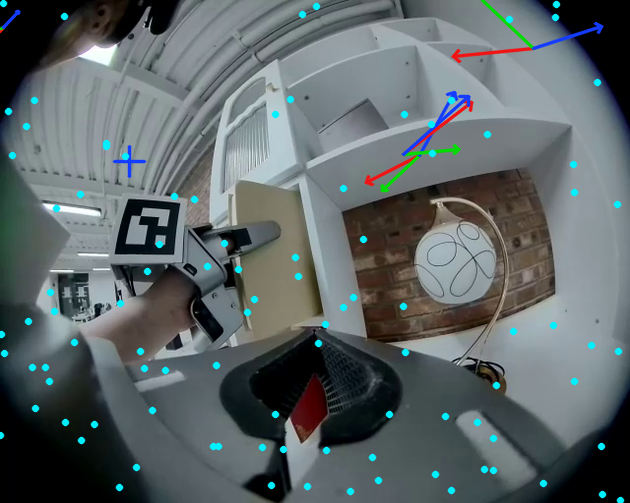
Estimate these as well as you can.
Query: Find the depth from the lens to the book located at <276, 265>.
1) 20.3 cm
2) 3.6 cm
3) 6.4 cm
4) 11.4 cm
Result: 1)
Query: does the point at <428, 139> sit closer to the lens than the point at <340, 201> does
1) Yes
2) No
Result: 1)
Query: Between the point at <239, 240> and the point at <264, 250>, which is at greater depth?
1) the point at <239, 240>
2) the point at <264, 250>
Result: 2)
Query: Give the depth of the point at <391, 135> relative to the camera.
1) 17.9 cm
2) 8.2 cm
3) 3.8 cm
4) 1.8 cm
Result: 1)
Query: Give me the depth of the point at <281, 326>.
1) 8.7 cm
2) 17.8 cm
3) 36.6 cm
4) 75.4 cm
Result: 2)
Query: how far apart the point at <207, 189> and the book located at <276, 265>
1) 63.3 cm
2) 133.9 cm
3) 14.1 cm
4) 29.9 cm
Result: 2)
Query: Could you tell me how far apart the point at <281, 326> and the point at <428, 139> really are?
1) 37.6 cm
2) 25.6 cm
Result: 1)
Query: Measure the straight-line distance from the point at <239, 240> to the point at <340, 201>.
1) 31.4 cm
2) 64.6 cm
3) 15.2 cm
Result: 1)
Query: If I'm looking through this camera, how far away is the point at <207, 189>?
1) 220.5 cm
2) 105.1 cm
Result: 2)
